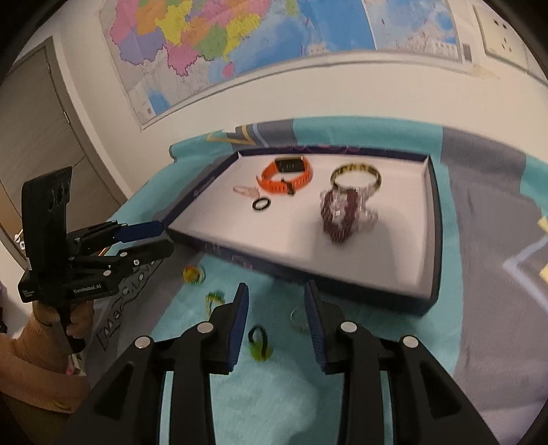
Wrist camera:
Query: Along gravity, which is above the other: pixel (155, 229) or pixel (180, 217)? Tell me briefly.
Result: Pixel (155, 229) is higher.
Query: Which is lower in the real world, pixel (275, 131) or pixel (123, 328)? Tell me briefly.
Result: It's pixel (123, 328).
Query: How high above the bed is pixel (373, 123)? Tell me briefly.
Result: It's 3.4 centimeters up.
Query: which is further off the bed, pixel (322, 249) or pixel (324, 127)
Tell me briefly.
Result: It's pixel (324, 127).
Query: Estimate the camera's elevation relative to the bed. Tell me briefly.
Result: The camera is at 14.7 centimeters.
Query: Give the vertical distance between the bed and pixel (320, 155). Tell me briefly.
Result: Its height is 1.5 centimeters.
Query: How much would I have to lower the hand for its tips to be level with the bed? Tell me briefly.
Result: The tips are 3.3 centimeters up.
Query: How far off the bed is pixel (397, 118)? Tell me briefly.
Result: Its height is 4.1 centimeters.
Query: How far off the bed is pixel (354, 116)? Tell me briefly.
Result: Its height is 4.1 centimeters.
